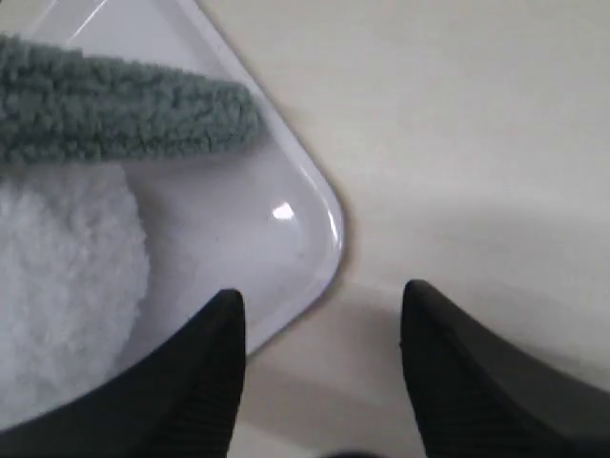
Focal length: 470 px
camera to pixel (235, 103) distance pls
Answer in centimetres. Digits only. 17.7
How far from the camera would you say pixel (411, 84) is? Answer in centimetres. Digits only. 18.5
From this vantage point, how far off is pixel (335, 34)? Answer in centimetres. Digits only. 19.7
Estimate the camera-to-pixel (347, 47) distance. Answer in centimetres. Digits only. 19.5
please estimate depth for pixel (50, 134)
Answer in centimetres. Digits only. 12.9
